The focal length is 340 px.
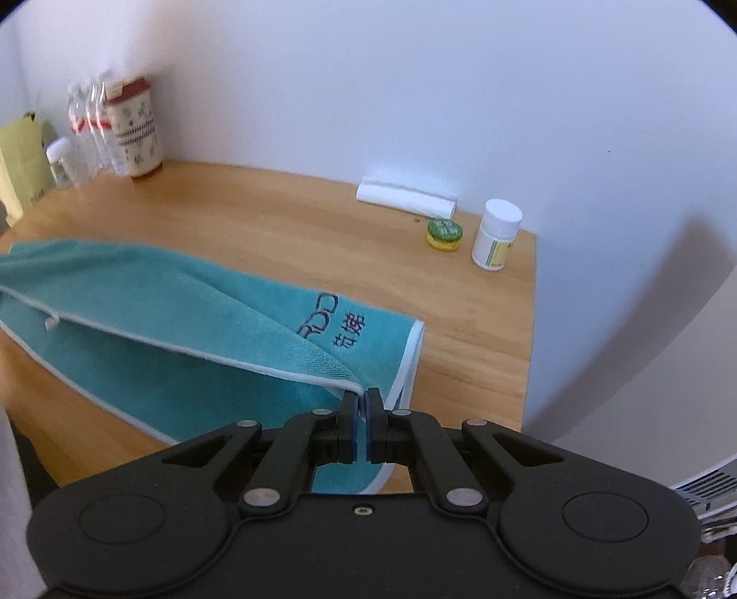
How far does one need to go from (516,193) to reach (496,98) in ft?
0.401

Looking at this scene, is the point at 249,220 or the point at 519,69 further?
the point at 249,220

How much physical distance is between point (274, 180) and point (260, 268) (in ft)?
0.615

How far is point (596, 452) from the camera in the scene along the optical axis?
377 mm

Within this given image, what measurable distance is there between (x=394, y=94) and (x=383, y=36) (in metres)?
0.075

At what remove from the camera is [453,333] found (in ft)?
0.972

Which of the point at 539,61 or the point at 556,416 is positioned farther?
the point at 556,416

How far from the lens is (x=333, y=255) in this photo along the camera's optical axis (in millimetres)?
348

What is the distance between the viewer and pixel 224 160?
0.481m

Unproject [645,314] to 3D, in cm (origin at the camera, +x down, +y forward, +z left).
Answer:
(-1.2, 40.2, -43.3)

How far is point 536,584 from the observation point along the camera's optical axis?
3.5cm

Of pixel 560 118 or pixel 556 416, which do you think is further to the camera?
pixel 556 416

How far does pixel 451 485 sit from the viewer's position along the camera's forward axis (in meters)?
0.062

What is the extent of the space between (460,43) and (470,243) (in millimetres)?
233

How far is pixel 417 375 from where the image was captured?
26.8 centimetres

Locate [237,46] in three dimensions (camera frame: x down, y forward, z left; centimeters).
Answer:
(-36.6, 32.1, 16.9)

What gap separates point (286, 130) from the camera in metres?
0.414

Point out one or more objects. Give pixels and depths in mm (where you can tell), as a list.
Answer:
- white pill bottle [498,235]: 313 mm
- small green tin [444,232]: 366 mm
- rolled white cloth [405,198]: 400 mm
- dark embroidered lettering [331,318]
